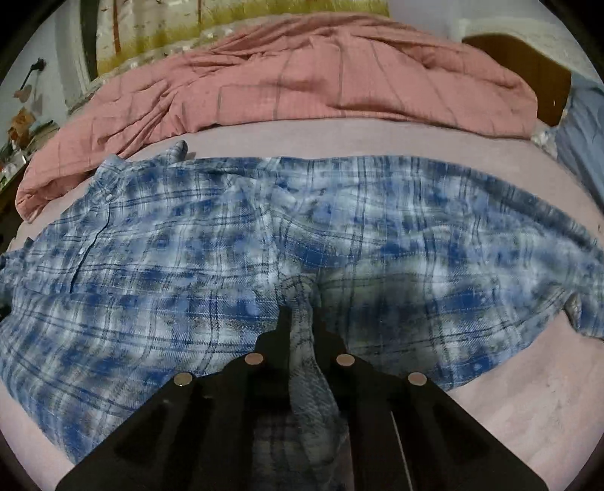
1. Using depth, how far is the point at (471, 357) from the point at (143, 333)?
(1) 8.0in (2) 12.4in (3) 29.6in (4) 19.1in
1
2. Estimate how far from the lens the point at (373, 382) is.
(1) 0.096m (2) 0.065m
2
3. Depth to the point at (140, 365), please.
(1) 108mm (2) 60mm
1
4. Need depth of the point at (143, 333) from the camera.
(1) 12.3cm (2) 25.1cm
1
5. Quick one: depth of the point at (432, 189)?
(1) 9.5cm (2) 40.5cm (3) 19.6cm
3
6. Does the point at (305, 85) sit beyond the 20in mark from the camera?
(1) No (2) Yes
1
